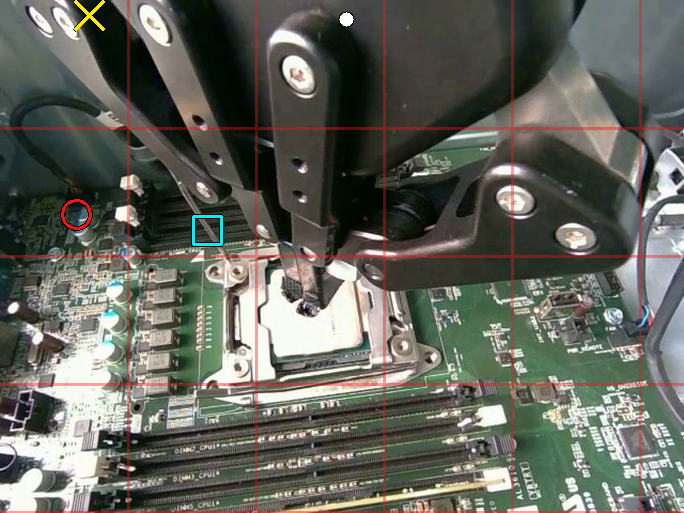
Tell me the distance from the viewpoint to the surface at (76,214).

0.227 metres.

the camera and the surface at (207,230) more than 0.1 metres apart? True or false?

True.

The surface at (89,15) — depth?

0.076 metres.

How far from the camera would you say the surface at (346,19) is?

0.061 metres.

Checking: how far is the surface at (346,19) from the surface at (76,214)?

0.220 metres.

